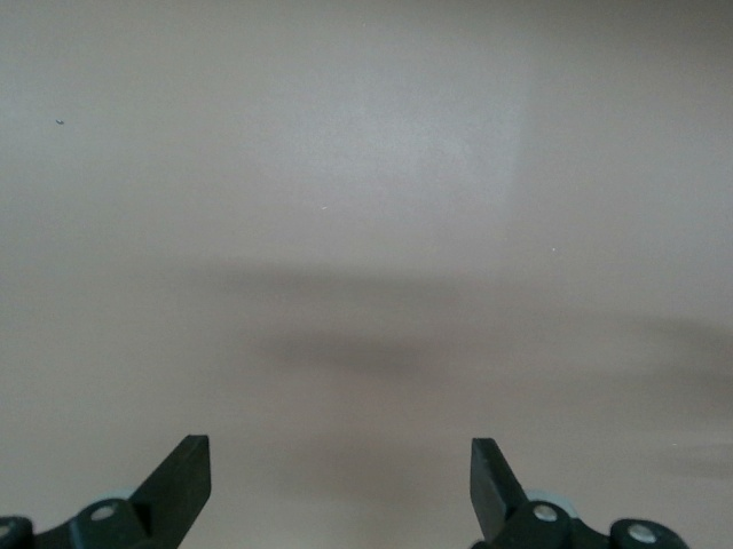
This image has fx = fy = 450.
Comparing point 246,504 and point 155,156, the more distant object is point 246,504.
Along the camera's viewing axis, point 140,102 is 19.8 in out.
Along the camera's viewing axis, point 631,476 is 23.0 in out.
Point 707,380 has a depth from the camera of 22.0 in.
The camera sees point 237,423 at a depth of 22.6 in.
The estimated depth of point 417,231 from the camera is 20.8 in.
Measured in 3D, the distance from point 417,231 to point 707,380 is 16.4 in.
